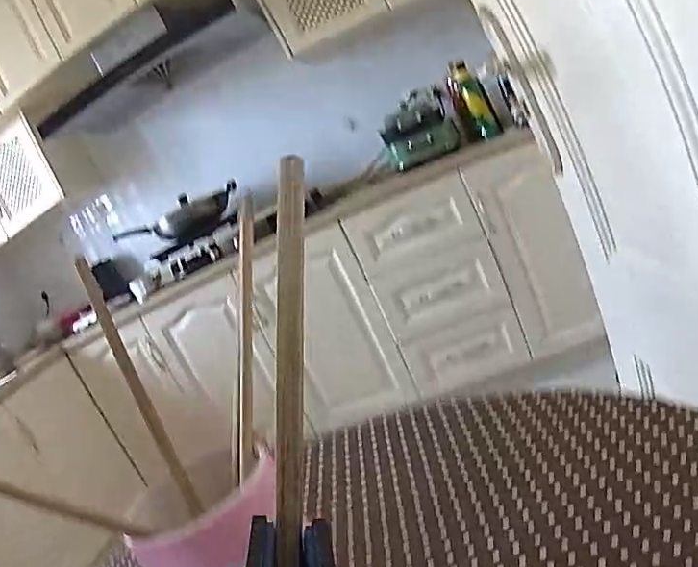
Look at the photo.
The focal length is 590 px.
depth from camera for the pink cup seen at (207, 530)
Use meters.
0.22
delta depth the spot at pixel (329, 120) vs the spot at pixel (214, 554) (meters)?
2.00
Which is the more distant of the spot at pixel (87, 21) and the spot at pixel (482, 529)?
spot at pixel (87, 21)
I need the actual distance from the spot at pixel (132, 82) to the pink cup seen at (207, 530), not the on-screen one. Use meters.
2.04
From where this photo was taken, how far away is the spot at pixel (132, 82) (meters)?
1.95
